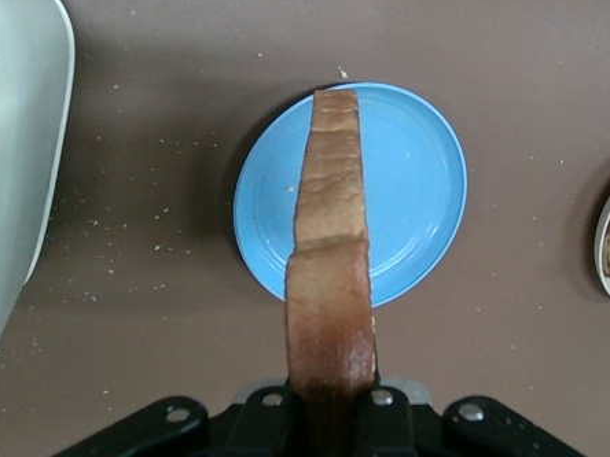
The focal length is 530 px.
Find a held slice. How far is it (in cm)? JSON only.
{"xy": [329, 232], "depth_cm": 13.9}
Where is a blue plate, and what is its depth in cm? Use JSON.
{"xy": [410, 181], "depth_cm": 46.1}
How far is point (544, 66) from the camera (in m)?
0.493
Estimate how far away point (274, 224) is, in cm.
42.4
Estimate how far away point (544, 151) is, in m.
0.522
